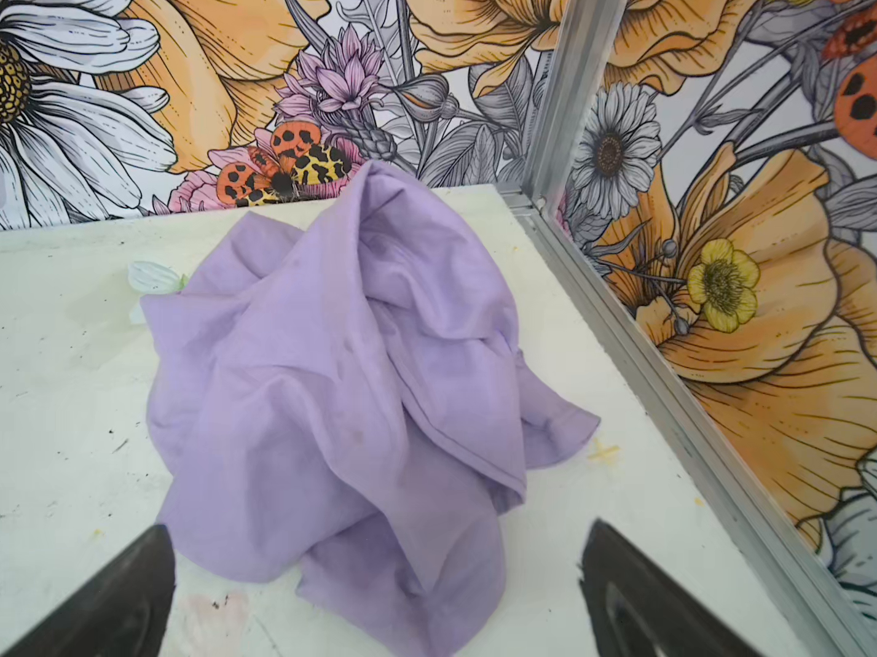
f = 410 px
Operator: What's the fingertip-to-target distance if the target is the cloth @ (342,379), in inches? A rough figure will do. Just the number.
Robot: 5
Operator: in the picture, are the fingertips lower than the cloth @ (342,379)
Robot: yes
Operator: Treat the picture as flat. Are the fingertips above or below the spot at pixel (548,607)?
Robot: above
